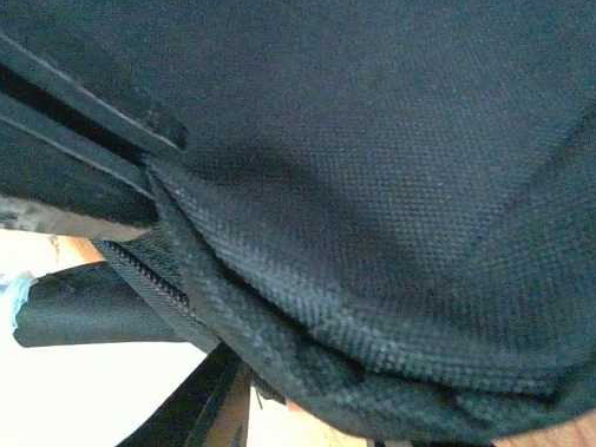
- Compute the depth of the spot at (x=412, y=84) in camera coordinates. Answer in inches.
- 3.0 inches
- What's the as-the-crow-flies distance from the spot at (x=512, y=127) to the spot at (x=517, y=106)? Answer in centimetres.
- 0.5 centimetres
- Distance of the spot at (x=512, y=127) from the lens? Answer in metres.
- 0.068 metres
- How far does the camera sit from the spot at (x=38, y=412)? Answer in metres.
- 0.181 metres
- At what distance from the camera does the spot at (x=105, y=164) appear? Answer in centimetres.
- 5.1 centimetres
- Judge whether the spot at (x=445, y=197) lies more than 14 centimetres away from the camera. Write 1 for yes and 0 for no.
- 0
